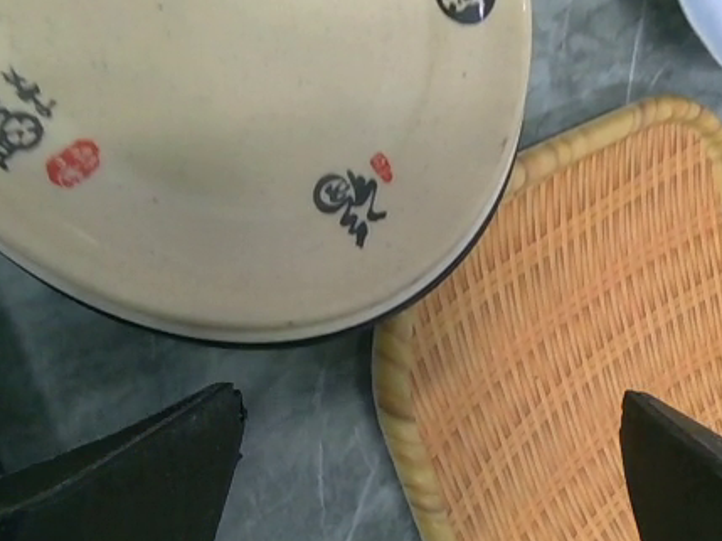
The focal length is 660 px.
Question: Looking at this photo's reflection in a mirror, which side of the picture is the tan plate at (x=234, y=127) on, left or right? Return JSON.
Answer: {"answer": "right"}

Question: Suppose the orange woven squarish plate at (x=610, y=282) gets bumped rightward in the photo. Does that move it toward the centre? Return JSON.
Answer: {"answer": "no"}

